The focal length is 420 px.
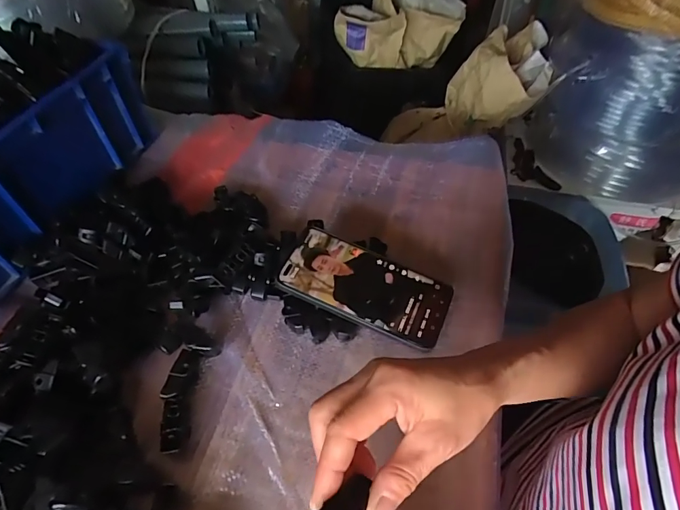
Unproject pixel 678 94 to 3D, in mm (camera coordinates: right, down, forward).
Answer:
(591, -278, 720)

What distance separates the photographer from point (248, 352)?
15.71 inches

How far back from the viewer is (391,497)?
0.701 ft

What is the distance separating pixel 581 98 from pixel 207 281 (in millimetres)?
814

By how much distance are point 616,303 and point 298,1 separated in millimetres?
1282

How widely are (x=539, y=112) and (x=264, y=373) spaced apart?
0.82 metres

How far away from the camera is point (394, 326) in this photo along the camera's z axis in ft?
1.27

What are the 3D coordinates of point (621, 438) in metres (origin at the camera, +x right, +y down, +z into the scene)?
(0.142, 0.093, 0.197)

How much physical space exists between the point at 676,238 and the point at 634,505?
962 mm

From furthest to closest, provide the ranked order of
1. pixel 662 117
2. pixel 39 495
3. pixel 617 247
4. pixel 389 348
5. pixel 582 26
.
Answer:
pixel 617 247, pixel 582 26, pixel 662 117, pixel 389 348, pixel 39 495

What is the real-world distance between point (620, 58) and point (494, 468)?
0.77m

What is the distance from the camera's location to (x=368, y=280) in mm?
411

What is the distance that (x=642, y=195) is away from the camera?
2.777ft

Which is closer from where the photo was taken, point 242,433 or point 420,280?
point 242,433

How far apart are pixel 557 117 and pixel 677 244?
39.8 cm

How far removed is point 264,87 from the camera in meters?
1.22

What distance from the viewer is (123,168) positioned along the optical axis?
1.913ft

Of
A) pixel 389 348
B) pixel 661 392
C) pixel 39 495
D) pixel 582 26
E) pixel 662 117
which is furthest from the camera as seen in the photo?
pixel 582 26

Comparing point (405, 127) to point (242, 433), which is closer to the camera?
point (242, 433)

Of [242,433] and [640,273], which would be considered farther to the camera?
[640,273]

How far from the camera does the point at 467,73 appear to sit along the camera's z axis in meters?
0.89

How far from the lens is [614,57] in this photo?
752 millimetres

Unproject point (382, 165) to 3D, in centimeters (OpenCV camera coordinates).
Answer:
(6.0, -12.0, 58.2)
